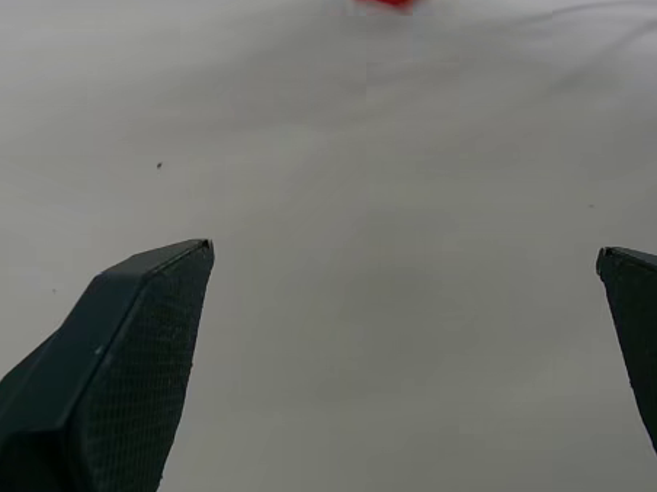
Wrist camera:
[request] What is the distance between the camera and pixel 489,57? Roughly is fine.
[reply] ~34 cm.
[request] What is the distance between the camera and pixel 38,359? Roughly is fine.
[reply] ~6 cm.
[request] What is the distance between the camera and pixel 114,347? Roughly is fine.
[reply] ~7 cm.
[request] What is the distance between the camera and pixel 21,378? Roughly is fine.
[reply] ~6 cm.
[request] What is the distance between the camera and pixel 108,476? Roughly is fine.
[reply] ~6 cm.
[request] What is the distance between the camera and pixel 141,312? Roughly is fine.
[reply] ~7 cm.
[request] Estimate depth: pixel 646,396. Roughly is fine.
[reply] ~8 cm.
